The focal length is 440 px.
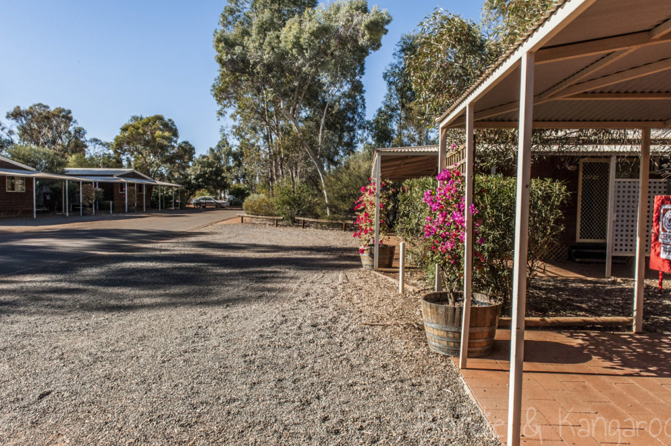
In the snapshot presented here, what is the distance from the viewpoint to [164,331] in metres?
4.53

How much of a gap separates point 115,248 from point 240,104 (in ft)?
51.9

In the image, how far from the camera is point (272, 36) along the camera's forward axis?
22.6 meters

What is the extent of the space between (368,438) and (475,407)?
2.77 ft

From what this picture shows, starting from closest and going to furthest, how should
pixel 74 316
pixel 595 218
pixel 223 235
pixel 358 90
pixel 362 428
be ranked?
pixel 362 428
pixel 74 316
pixel 595 218
pixel 223 235
pixel 358 90

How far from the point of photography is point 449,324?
149 inches

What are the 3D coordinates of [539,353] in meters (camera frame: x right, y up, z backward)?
(1.82, -1.16, -3.94)

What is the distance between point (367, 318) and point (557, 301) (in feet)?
9.01

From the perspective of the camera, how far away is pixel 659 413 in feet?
9.36

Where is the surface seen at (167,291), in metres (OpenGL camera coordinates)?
(-2.50, -1.02, -6.54)

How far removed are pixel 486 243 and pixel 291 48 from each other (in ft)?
66.2

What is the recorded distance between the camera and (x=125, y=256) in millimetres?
10309

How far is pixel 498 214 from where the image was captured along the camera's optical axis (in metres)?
4.72

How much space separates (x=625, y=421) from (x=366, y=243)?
21.1ft

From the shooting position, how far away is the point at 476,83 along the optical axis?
3204mm

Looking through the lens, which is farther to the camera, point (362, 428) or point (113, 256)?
point (113, 256)

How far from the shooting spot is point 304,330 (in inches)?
181

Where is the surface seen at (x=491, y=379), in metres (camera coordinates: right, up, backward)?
(1.19, -1.19, -3.36)

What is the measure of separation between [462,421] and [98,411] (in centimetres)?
232

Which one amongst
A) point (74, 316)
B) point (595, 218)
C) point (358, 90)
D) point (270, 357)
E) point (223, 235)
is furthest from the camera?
point (358, 90)

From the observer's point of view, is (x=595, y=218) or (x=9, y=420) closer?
(x=9, y=420)

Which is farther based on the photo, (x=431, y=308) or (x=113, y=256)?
(x=113, y=256)

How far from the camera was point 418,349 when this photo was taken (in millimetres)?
4083
